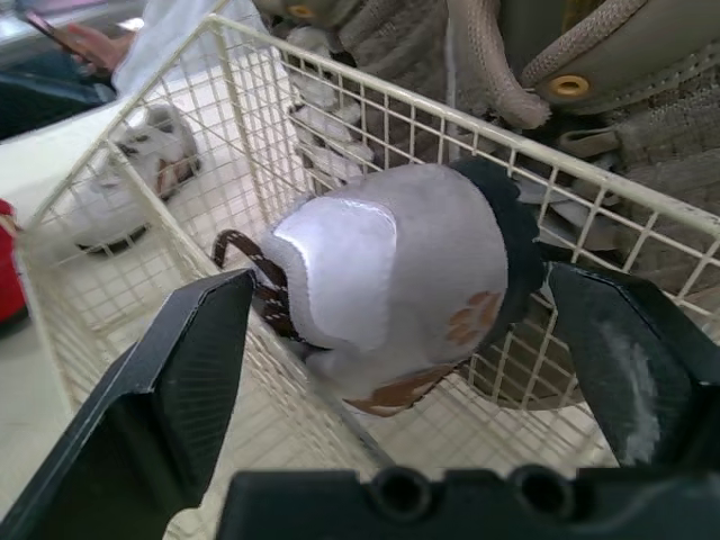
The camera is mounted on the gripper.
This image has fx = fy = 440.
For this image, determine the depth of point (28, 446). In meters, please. 0.252 m
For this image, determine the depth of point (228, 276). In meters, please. 0.099 m
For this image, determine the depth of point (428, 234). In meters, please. 0.096 m
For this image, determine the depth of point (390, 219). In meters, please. 0.095 m
